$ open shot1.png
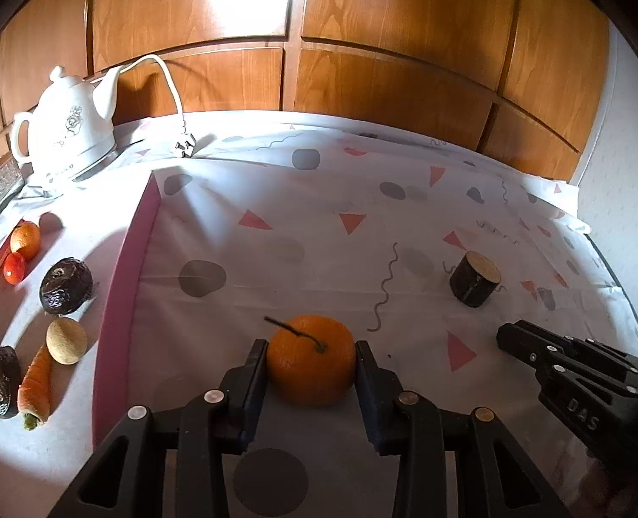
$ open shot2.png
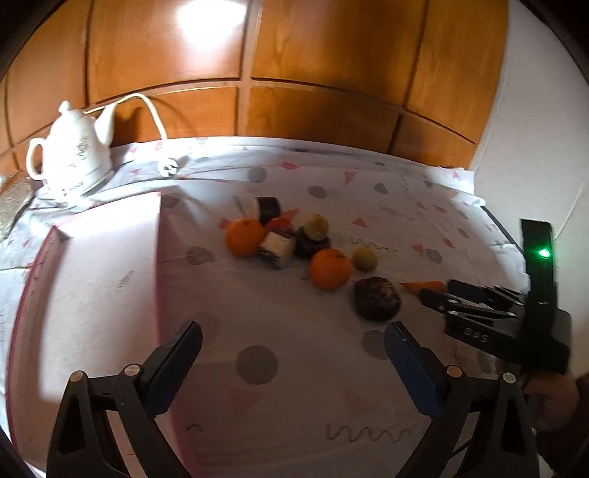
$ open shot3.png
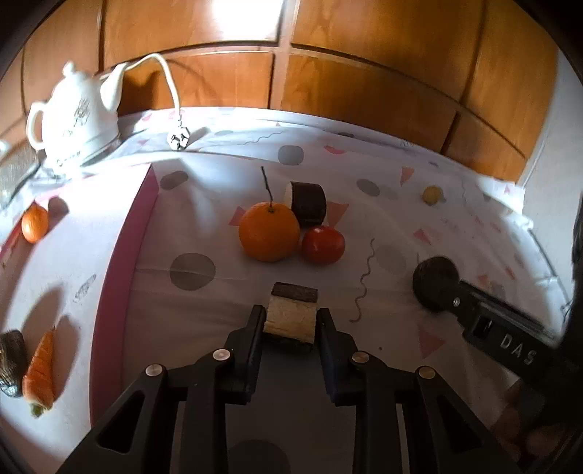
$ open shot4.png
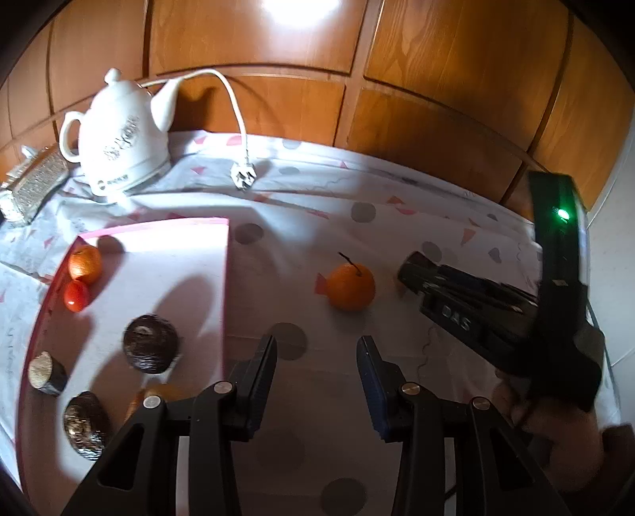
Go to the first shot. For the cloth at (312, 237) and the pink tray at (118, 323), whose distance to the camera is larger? The cloth.
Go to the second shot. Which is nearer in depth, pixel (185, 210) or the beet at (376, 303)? The beet at (376, 303).
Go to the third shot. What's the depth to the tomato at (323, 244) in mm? 147 mm.
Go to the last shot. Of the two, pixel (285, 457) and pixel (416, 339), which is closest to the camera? Pixel (285, 457).
